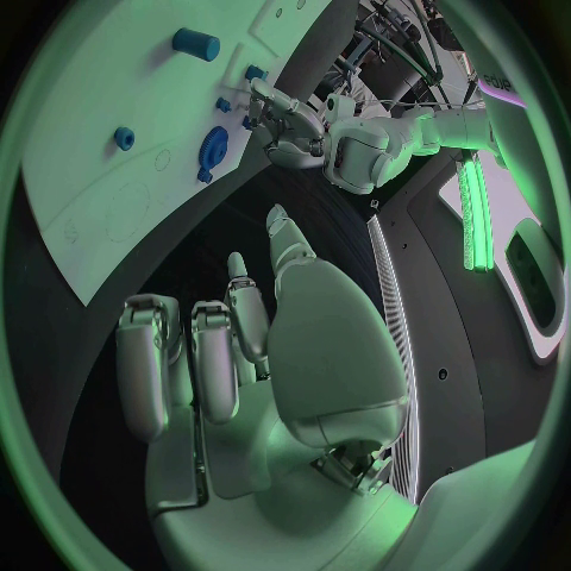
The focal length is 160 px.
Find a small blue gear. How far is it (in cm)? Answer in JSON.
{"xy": [214, 145], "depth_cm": 20.0}
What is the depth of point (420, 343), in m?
1.134
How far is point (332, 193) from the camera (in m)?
2.017
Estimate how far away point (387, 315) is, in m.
1.558
